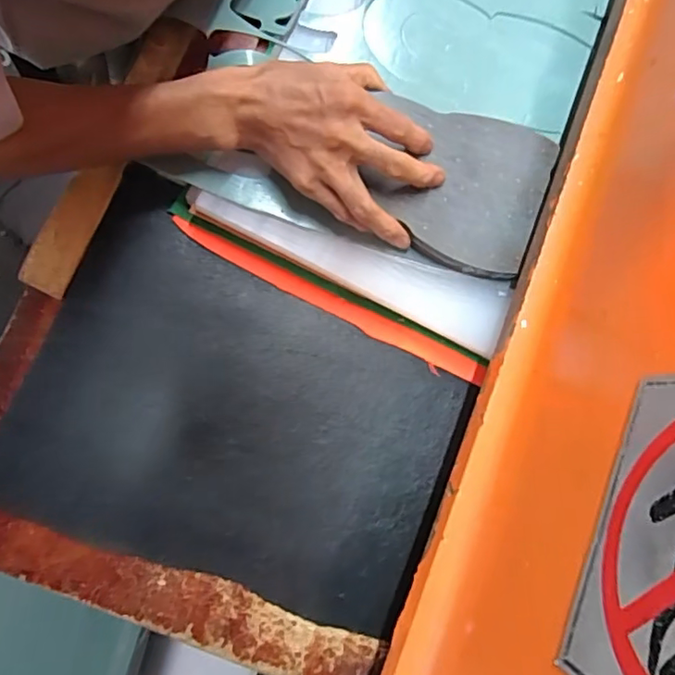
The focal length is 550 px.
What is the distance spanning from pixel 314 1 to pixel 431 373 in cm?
33.9

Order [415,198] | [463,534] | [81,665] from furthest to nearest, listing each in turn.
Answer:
[81,665]
[415,198]
[463,534]

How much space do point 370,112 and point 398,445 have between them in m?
0.26

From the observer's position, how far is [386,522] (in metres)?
0.46

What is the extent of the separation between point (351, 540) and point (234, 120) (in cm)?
33.7

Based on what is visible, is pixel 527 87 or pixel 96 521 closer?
pixel 96 521

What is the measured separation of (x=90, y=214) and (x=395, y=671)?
1.300 ft

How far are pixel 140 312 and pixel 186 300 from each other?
1.58 inches

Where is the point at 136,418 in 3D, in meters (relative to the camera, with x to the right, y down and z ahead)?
(-0.167, 0.067, 0.451)

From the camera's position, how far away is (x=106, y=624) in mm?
855

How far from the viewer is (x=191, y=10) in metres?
0.46

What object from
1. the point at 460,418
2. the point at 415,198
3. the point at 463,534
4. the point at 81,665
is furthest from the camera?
the point at 81,665

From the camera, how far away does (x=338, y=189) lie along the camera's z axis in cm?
39.6

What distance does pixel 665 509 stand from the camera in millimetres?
215

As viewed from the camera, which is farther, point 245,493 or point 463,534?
point 245,493

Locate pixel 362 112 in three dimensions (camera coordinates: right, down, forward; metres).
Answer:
(0.017, -0.155, 0.377)

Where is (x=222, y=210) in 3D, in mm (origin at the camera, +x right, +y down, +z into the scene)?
(-92, -102, 434)

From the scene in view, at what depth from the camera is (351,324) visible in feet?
1.57

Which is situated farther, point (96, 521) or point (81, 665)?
point (81, 665)

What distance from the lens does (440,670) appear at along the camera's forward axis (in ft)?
1.06

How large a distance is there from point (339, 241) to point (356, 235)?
0.051 feet

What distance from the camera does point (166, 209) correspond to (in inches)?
18.09

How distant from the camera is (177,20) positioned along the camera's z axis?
1.510 ft
